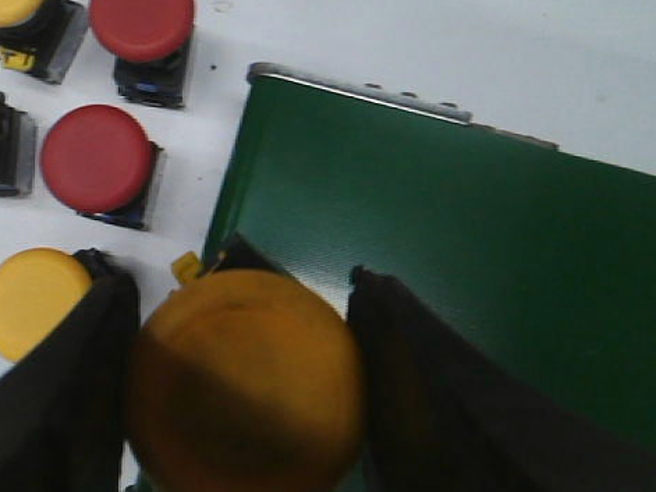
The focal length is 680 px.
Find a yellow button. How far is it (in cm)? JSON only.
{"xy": [244, 399], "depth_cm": 9.9}
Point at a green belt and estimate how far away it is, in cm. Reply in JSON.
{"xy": [464, 239], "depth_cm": 24.0}
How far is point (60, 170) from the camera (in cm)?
23.7
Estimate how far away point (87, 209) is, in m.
0.237
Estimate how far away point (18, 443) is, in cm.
6.5
